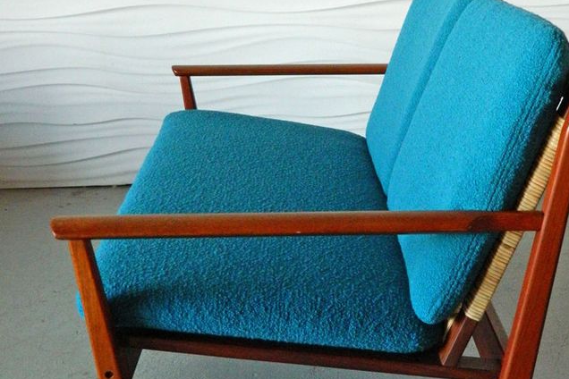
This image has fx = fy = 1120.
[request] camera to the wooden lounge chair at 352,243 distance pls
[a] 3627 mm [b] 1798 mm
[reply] b
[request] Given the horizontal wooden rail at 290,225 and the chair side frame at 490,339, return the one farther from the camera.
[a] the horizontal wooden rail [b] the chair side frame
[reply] b
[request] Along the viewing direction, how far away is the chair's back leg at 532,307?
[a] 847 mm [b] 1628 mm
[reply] b
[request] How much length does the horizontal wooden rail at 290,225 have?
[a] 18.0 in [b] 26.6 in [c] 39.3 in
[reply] b
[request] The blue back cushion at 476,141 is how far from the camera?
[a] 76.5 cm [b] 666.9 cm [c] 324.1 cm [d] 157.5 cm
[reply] d
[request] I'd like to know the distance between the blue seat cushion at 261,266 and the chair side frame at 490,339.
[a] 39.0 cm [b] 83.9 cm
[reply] a
